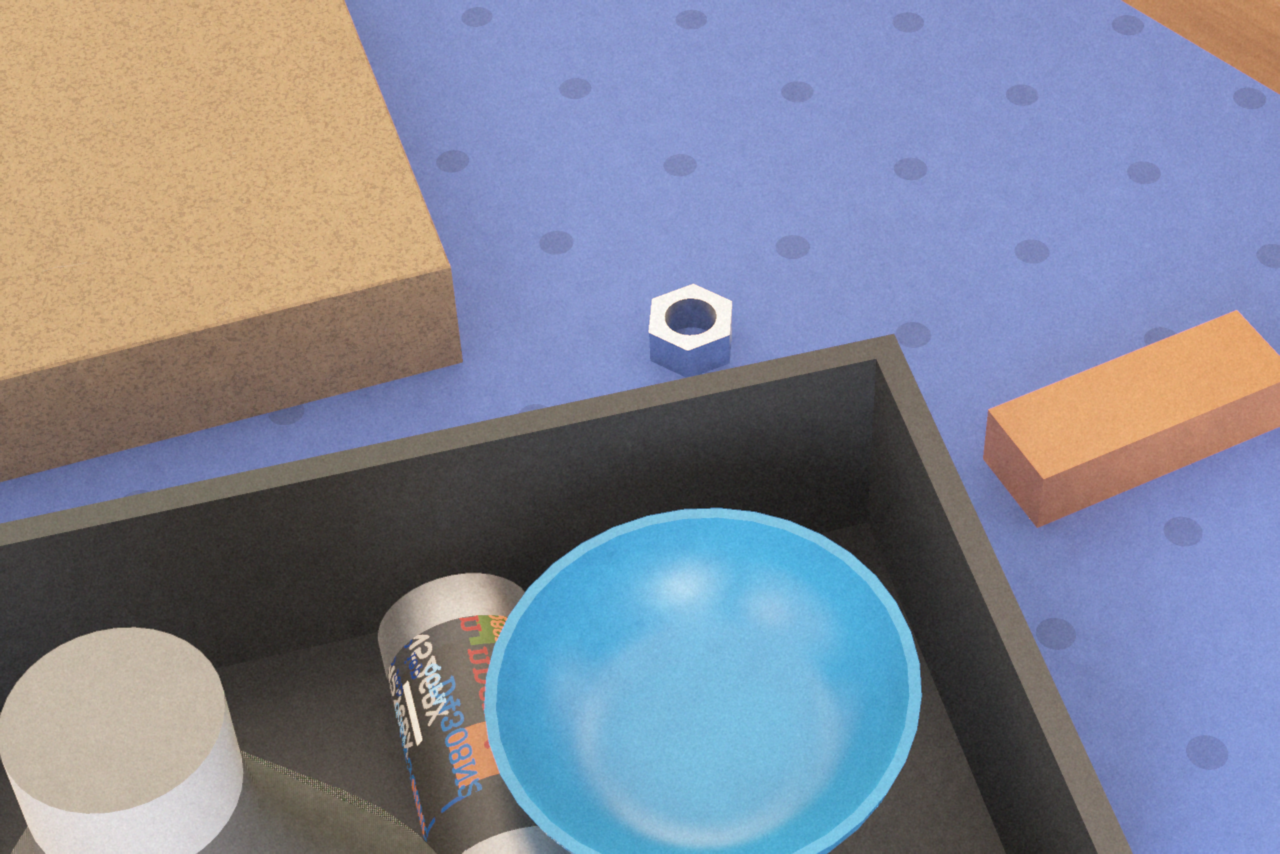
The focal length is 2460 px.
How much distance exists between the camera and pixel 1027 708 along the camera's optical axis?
0.614 m

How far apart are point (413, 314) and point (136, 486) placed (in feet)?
0.333

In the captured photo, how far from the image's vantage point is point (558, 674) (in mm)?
653

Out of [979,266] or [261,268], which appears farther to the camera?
[979,266]

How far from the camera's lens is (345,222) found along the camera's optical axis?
779mm

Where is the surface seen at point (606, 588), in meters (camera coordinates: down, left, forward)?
(0.043, 0.009, 0.661)

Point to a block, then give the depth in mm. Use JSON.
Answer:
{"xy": [1134, 418], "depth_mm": 741}

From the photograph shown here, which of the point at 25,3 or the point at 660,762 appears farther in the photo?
the point at 25,3

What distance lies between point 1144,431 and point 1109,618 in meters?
0.059

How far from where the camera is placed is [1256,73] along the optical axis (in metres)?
1.023

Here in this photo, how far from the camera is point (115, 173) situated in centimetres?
79.8

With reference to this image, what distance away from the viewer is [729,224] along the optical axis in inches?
32.94

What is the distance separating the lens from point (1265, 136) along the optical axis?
85.7 cm

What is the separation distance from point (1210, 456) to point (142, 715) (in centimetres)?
49.7

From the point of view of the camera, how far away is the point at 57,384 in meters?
0.747

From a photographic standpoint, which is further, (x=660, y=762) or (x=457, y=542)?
(x=457, y=542)

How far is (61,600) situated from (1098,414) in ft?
1.013

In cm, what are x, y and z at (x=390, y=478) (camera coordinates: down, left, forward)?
(1.4, 6.8, 67.5)
